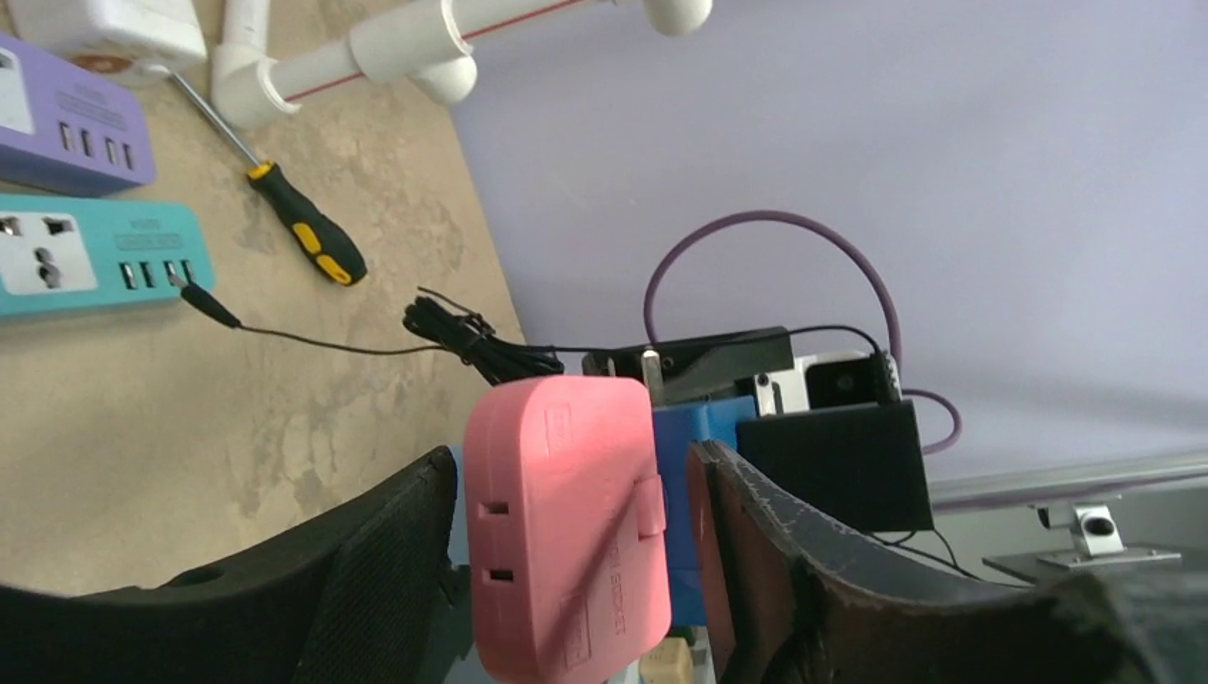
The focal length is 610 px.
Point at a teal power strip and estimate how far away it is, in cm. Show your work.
Pixel: (94, 252)
Opposite edges: (107, 200), (107, 307)
Size in the image = 307 − 200 = 107 px
True size ≈ 5.1 cm
Depth = focal length × true size ÷ size in the image = 610 × 5.1 ÷ 107 = 29.1 cm
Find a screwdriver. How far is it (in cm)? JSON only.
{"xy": [325, 242], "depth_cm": 42.8}
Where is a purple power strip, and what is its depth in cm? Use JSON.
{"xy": [73, 121], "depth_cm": 26.6}
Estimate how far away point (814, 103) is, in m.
0.665
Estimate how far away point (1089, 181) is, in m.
0.641
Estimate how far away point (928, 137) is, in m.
0.655
